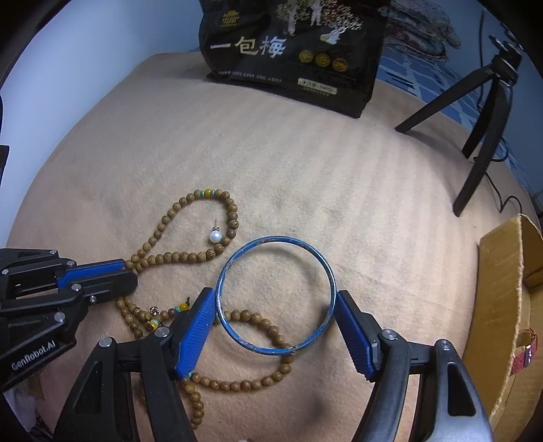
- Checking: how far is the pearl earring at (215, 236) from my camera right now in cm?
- about 13.9 cm
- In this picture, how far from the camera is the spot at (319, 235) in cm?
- about 14.2 cm
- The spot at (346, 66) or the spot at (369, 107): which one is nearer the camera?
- the spot at (346, 66)
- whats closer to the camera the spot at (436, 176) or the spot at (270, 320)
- the spot at (270, 320)
